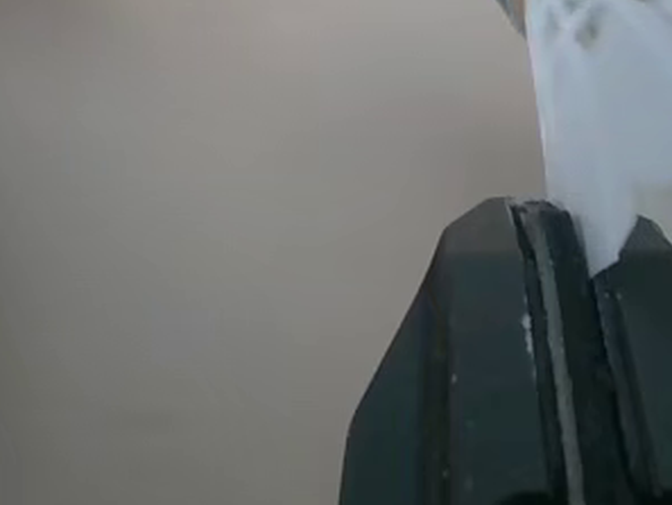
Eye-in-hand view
Tell me how far into the scene point (x=612, y=209) sits, measured from the camera. Reply in plain English.
Answer: 7.8 centimetres or so.
Looking at this photo, what's the depth of point (x=446, y=390)? Reply in plain English.
Answer: 6.4 centimetres or so.
Tell me the distance from the viewpoint to point (x=602, y=313). Reply in plain English.
Answer: 6.7 centimetres from the camera.
